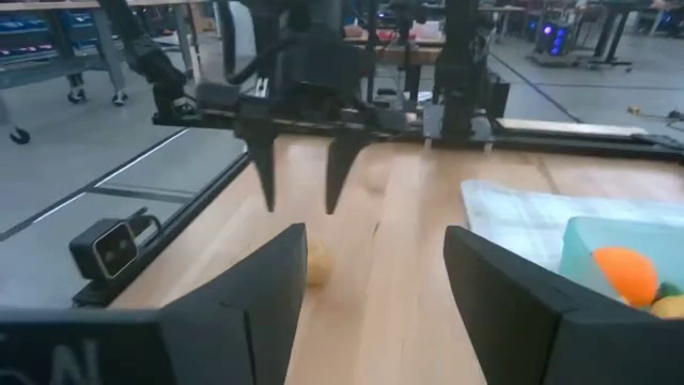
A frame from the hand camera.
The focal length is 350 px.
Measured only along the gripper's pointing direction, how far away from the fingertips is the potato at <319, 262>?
18.8 cm
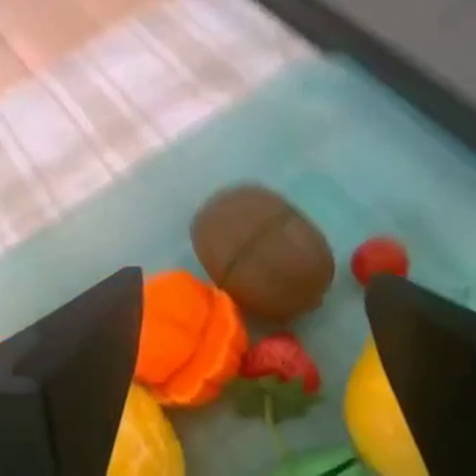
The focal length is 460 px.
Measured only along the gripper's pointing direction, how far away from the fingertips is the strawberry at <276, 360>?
5.8 cm
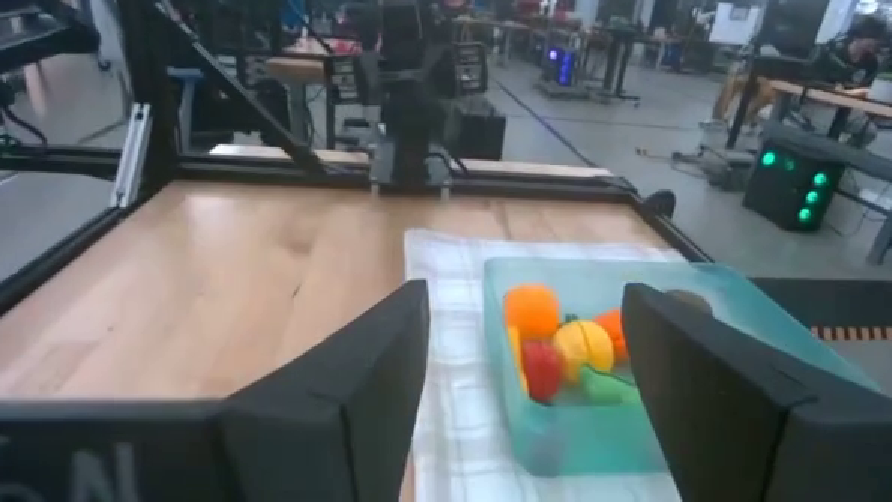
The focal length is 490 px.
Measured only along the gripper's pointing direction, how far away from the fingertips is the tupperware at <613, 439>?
14.7 cm
